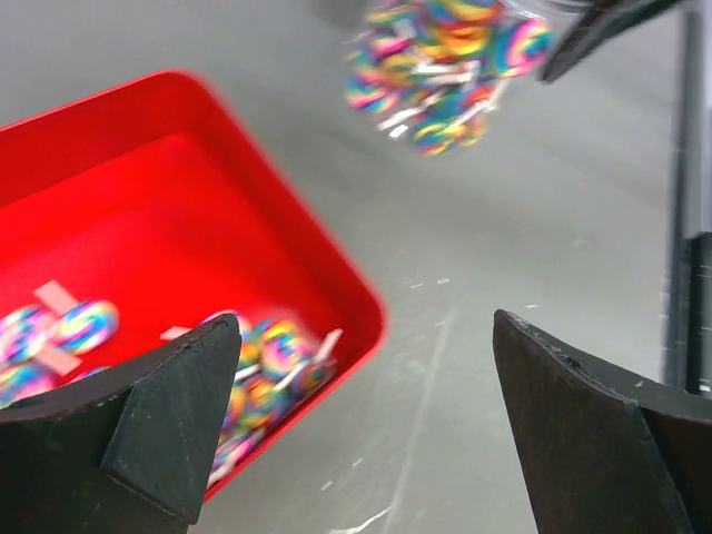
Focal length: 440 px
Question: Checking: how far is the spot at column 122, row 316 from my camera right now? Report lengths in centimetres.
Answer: 23.1

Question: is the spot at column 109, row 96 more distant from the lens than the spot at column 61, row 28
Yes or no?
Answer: no

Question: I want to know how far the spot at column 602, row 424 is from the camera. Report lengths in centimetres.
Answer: 7.9

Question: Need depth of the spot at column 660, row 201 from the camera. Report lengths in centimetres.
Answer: 39.9

